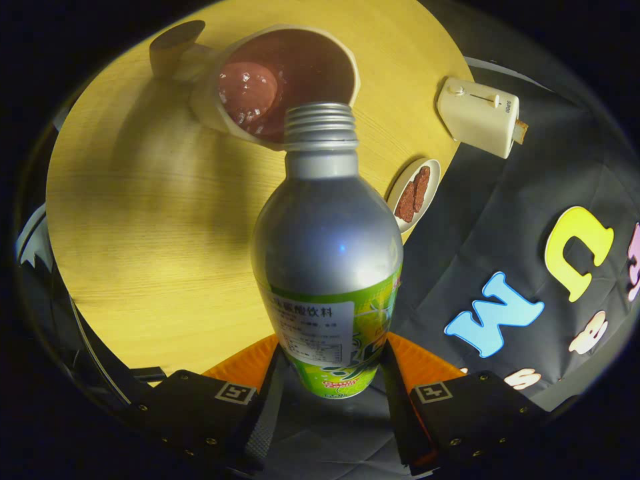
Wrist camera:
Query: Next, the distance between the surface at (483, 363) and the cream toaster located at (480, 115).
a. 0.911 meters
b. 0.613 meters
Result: a. 0.911 meters
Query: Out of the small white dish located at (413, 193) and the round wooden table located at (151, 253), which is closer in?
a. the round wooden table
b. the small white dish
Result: a. the round wooden table
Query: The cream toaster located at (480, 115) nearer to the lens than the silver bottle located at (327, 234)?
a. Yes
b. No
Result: b. No
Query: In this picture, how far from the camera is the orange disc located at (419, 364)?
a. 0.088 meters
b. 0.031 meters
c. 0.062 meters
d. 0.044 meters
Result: a. 0.088 meters
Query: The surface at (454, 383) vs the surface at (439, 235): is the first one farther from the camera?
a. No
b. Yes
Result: a. No
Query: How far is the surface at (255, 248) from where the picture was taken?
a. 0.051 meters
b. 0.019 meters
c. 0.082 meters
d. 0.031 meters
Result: c. 0.082 meters
